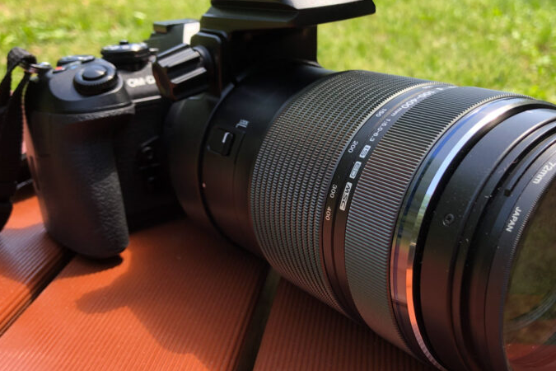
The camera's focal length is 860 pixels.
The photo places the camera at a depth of 11 inches.
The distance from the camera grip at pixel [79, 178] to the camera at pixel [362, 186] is 5 inches.
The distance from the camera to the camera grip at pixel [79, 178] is 13 inches.
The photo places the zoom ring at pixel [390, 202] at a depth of 10 inches.
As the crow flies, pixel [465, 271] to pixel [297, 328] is 4 inches.
